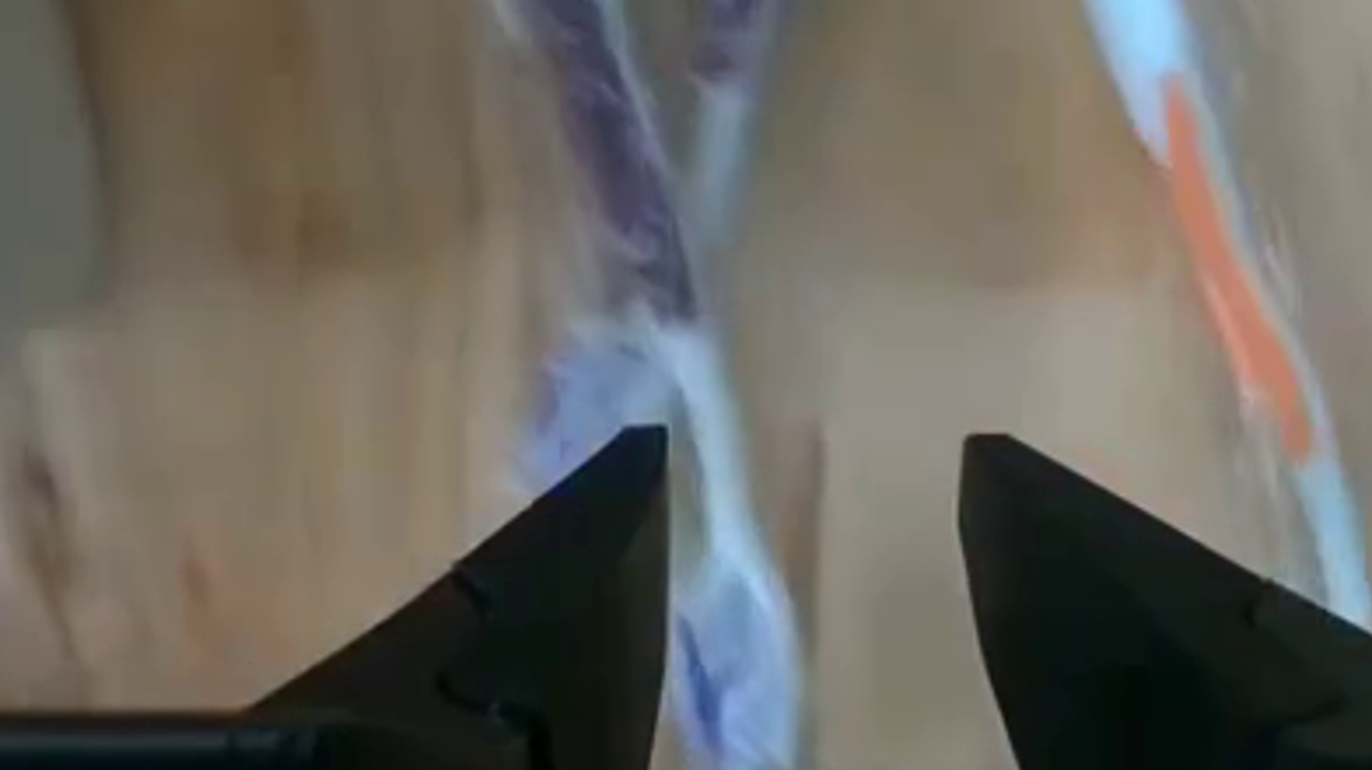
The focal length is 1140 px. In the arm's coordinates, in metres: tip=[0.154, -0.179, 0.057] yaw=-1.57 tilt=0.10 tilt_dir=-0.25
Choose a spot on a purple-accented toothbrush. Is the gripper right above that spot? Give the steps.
Purple-accented toothbrush: pixel (624, 257)
Going straight down, the gripper lands at: (768, 326)
Offset right in the image ~ -0.021 m
Offset up in the image ~ 0.011 m
Image right, in the arm's axes = (cos(yaw), sin(yaw)) = (cos(-1.57), sin(-1.57)) = (0.001, -1.000)
Image up, in the arm's axes = (-sin(yaw), cos(yaw)) = (1.000, 0.001)
Move = offset right * image right + offset up * image up = -0.021 * (0.001, -1.000) + 0.011 * (1.000, 0.001) = (0.011, 0.021) m
Goal = tip + move = (0.154, -0.179) + (0.011, 0.021) = (0.165, -0.158) m
Length of the move = sqrt(0.011**2 + 0.021**2) = 0.024 m
Lined up (within 0.02 m)? 0.024 >= 0.02, so no
